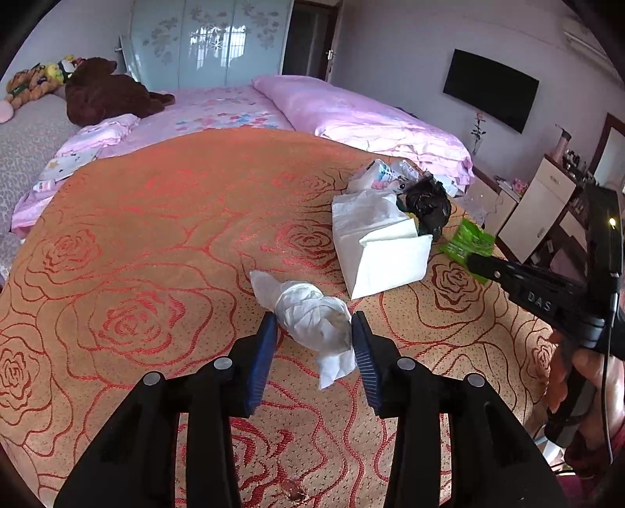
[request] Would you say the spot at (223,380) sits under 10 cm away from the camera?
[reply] Yes
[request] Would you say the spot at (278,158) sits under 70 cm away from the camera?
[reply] Yes
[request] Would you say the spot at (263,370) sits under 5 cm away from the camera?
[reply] No
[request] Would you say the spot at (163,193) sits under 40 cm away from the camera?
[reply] Yes
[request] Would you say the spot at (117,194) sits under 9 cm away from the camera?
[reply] No
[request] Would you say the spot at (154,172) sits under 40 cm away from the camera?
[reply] Yes
